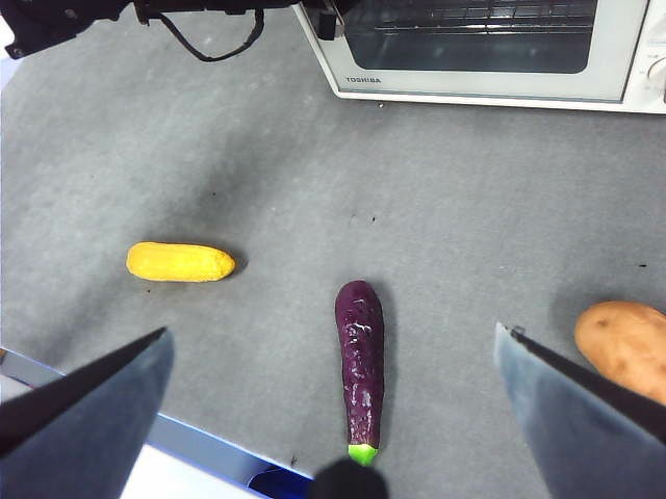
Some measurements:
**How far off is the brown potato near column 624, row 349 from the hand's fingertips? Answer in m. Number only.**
0.29

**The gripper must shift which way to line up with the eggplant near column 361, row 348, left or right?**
right

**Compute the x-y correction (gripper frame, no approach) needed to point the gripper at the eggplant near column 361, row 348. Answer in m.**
right: 0.02, then down: 0.16

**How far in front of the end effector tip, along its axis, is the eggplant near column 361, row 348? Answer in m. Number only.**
0.24

